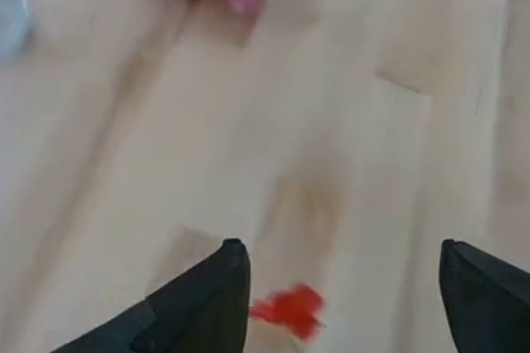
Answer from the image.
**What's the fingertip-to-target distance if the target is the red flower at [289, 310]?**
~14.9 centimeters

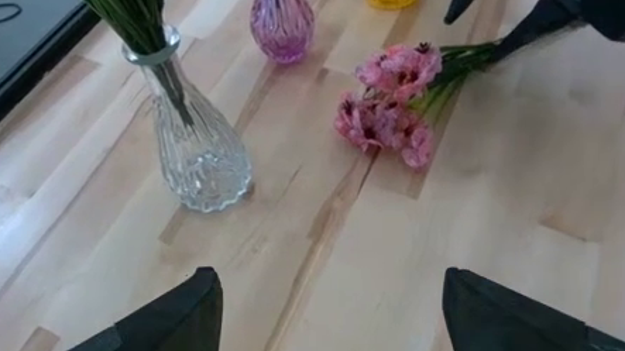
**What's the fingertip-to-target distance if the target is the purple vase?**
~35.2 centimeters

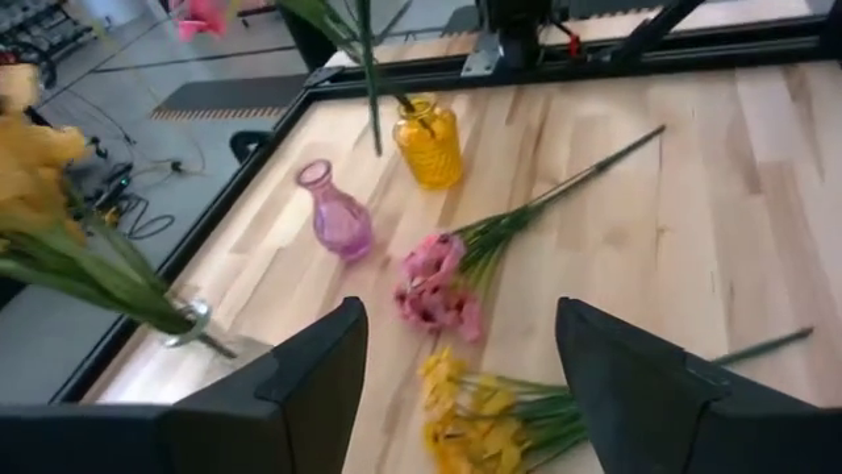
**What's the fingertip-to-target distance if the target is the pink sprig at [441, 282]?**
~23.8 centimeters

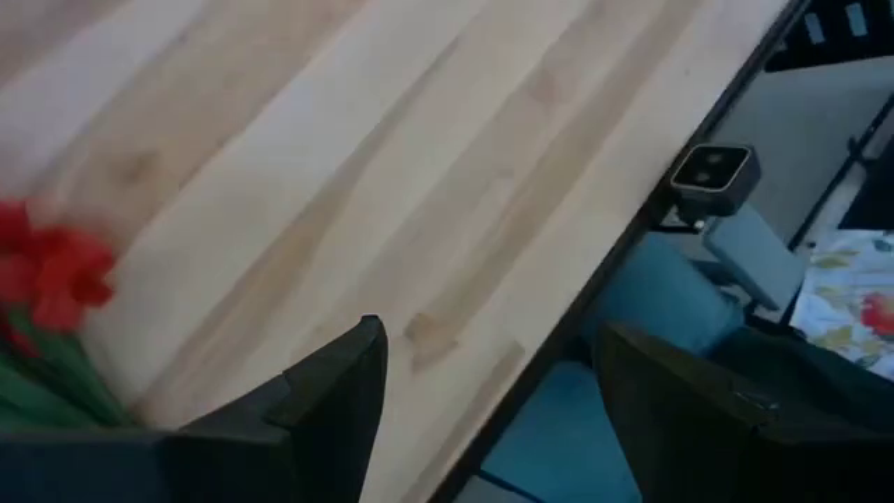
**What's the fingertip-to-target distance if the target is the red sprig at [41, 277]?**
~18.2 centimeters

